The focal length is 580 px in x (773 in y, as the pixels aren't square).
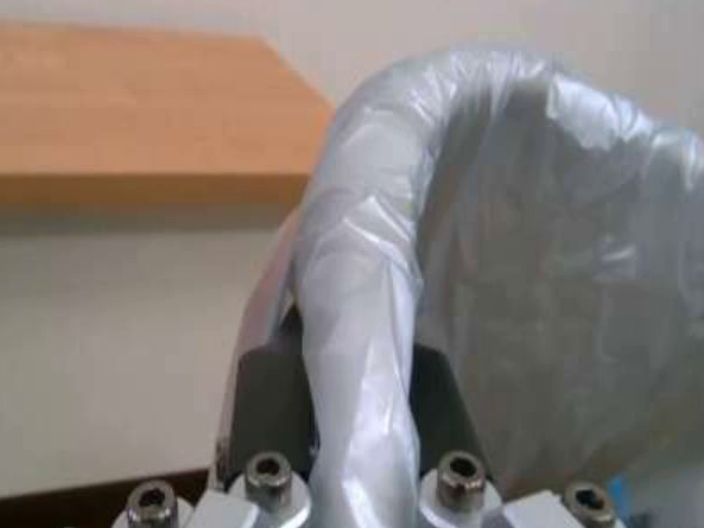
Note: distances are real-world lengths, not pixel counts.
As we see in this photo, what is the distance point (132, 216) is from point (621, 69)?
2.610 ft

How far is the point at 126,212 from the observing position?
0.294m

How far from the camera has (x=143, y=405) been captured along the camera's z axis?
342 millimetres

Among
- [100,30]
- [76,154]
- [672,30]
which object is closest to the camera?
[76,154]

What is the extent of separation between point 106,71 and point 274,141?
6.72 inches

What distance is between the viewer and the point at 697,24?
0.918m

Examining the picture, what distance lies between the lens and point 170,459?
364 mm

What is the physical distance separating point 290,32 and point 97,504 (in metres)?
0.454

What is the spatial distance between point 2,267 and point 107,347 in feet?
0.214

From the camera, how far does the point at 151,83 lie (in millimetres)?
423

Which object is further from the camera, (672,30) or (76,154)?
(672,30)

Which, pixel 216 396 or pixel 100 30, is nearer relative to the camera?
pixel 216 396

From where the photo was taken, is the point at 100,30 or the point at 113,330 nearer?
the point at 113,330

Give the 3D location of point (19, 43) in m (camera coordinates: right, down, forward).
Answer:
(-0.277, -0.139, 0.465)

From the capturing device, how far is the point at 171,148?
1.045 ft

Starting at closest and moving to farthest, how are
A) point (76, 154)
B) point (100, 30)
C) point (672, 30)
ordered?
point (76, 154) → point (100, 30) → point (672, 30)

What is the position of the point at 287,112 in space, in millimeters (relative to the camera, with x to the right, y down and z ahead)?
(-46, -80, 416)

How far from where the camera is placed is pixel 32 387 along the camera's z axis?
12.13 inches

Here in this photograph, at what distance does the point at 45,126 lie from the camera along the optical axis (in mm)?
320

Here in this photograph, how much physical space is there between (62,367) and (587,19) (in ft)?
2.509

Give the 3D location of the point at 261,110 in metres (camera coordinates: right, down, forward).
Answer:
(-0.063, -0.079, 0.406)

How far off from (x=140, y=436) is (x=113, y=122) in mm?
146

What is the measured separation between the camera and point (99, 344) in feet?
1.035
